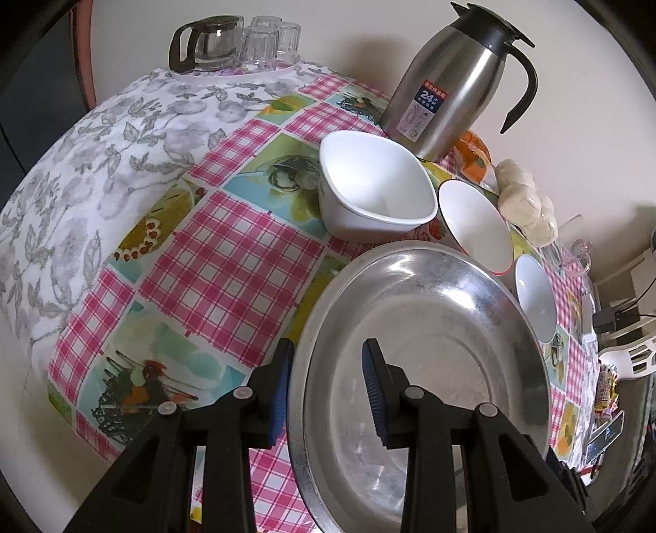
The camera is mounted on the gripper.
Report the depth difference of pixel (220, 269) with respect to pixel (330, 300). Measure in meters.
Pixel (220, 269) sits 0.07 meters further back.
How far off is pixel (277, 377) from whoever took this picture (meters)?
Maybe 0.08 meters.
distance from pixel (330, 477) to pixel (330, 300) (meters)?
It's about 0.09 meters.
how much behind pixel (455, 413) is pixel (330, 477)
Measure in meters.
Pixel (330, 477) is farther by 0.03 meters.
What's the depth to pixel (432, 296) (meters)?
Estimated at 0.17 meters.
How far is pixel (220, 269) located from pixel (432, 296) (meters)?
Best guess: 0.17 meters.
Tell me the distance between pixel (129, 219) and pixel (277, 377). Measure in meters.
Around 0.22 meters.
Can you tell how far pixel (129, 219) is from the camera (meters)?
Close to 0.18 meters.
